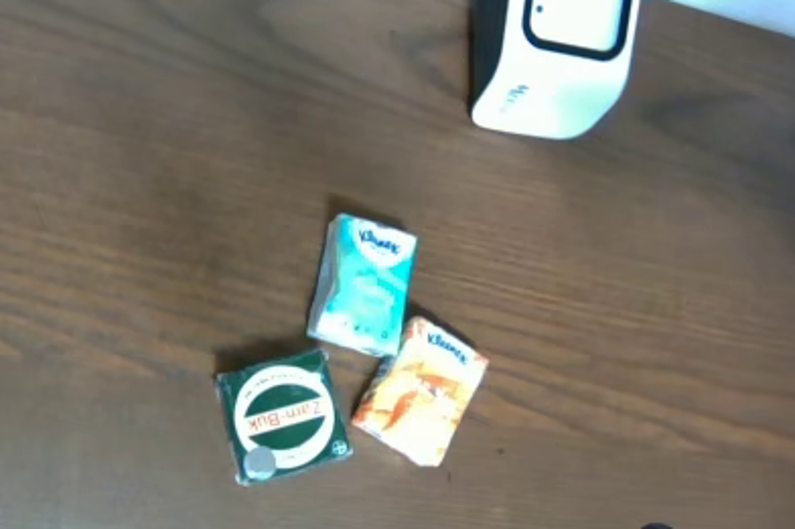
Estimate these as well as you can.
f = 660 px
To put the tissue packet at (362, 292) on the opposite side of the white scanner in the camera's view, should it be moved right or left? Return JSON. Answer: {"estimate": "right"}
To slide the tissue packet at (362, 292) horizontally in the image until it touches the white scanner, which way does the tissue packet at (362, 292) move, right or left? Return JSON. Answer: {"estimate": "right"}
Were the photo printed and hung upside down on a wall, which of the tissue packet at (362, 292) or the white scanner would be seen nearer the ceiling? Return JSON. Answer: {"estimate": "the tissue packet"}
A caption banner slides in from one edge of the photo. From which edge, top or bottom, must it come to cover the white scanner before the tissue packet at (362, 292)? Return JSON. Answer: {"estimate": "top"}
